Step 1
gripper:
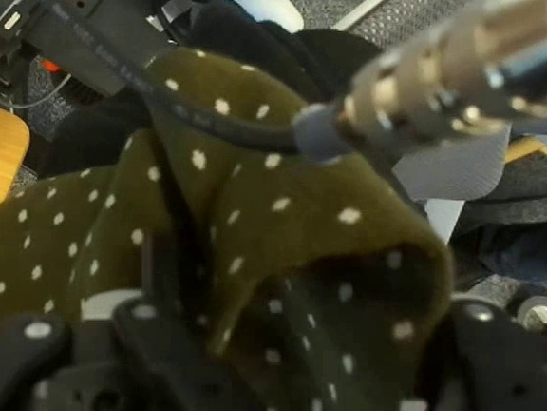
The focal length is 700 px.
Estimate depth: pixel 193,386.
95 mm.
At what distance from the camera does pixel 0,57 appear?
650 mm.
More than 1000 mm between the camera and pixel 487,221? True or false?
True.
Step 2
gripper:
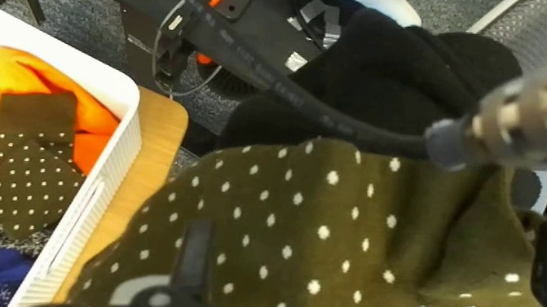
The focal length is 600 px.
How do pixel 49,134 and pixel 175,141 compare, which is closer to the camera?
Pixel 49,134.
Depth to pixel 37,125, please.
637 mm.
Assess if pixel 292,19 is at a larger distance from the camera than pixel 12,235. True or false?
True.
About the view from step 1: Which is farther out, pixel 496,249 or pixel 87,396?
Pixel 496,249.
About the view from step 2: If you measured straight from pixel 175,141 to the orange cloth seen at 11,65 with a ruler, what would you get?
203 mm.
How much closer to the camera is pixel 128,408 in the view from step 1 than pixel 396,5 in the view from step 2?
555 mm.
